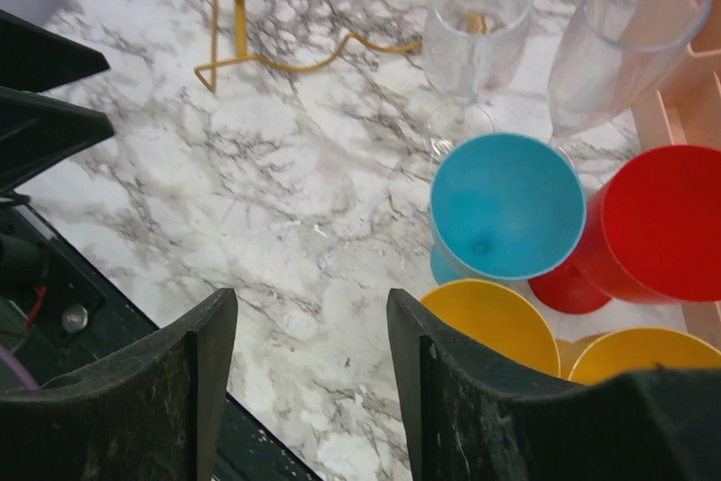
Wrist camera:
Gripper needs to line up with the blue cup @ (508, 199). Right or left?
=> right
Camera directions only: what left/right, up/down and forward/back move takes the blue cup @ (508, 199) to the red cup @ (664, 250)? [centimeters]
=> right 5.3, then down 3.4, then back 7.3
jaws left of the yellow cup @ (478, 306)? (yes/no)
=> yes
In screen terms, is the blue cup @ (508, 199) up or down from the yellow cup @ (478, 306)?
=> up
